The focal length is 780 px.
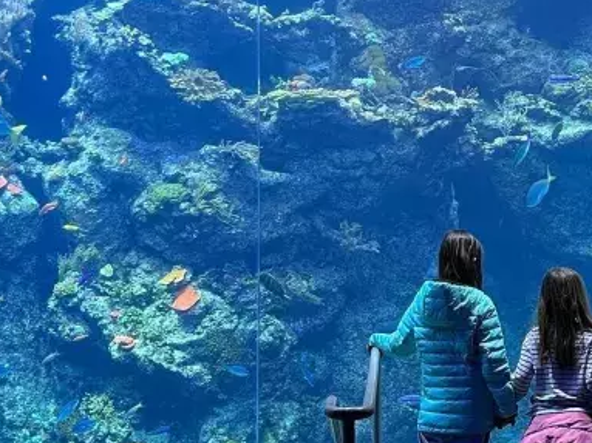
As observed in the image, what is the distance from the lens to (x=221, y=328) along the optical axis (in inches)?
449

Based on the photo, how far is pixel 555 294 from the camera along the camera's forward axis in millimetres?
2529

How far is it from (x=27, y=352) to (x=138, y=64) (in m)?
5.09

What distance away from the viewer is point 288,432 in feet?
37.0

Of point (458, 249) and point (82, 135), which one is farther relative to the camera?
point (82, 135)

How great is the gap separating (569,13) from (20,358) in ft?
37.5

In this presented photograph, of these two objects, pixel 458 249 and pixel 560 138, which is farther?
pixel 560 138

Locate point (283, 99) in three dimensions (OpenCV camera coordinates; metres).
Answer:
(-0.17, -1.87, 11.88)

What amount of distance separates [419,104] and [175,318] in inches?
188

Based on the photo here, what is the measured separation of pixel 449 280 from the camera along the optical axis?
8.74 feet

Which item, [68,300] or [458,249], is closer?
[458,249]

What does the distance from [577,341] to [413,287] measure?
1038cm

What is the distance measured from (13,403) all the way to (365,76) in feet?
24.9

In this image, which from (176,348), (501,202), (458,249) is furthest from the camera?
(501,202)

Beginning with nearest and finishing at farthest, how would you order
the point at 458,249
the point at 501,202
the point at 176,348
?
the point at 458,249
the point at 176,348
the point at 501,202

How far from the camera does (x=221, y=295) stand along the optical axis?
1176cm

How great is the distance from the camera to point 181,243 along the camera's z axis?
1220cm

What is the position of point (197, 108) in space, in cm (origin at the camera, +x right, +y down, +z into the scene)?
(-168, -197, 1361)

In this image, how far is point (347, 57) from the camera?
13.3m

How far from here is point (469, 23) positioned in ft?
42.7

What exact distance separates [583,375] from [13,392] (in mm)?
12132

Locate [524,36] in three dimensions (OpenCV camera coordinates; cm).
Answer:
(406, -328, 1327)

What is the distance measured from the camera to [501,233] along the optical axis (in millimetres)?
13870
